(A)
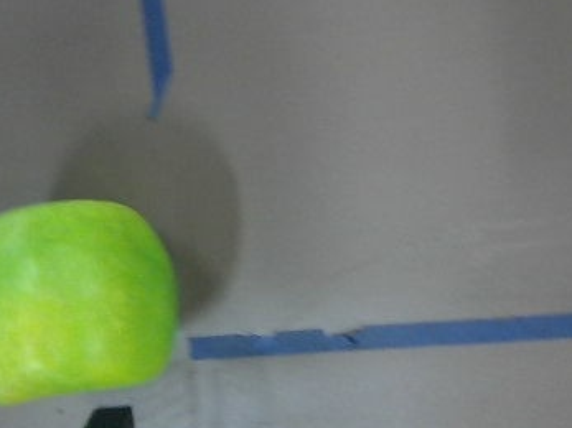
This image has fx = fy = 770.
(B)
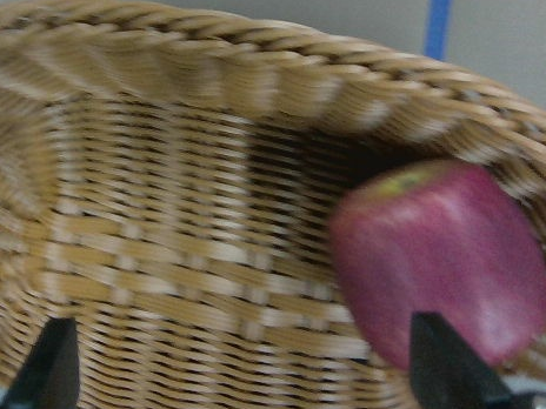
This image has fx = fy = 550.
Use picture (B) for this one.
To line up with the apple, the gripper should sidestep right.
